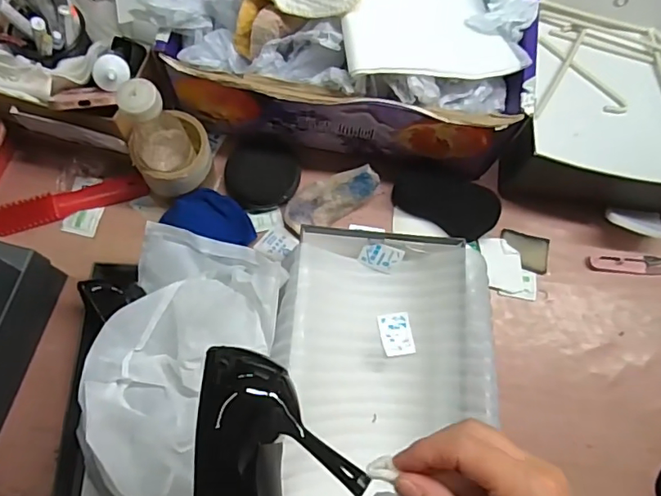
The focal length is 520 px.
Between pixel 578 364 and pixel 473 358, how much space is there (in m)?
0.177

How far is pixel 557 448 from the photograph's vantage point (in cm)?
58.6

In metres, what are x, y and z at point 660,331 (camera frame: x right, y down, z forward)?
(0.390, 0.098, 0.632)

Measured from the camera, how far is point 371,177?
2.063ft

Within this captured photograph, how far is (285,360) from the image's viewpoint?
50.5cm

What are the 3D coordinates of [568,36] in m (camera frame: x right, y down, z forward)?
(0.333, -0.297, 0.743)

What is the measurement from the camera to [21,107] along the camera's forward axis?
57.5 centimetres

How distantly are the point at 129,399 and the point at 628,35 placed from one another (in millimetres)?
791

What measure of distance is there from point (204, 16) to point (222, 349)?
0.376 m

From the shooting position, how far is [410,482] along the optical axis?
0.930 feet

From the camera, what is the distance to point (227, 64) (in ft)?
1.808

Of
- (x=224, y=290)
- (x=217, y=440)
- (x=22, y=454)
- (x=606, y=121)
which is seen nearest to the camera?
(x=217, y=440)

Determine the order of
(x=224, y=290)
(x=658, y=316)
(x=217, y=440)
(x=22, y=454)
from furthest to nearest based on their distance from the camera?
(x=658, y=316)
(x=22, y=454)
(x=224, y=290)
(x=217, y=440)

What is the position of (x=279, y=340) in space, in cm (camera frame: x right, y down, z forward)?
(-5.1, 9.2, 51.4)

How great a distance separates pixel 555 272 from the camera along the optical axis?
25.32 inches

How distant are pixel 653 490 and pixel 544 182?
35.4 cm

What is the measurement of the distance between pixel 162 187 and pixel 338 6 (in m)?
0.287

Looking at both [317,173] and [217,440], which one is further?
[317,173]

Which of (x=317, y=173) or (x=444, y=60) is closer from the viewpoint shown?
(x=444, y=60)

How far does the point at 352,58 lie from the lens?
0.510 metres

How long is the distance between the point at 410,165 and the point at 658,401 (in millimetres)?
392

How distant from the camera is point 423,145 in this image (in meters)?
0.611

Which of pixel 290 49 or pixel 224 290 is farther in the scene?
pixel 290 49
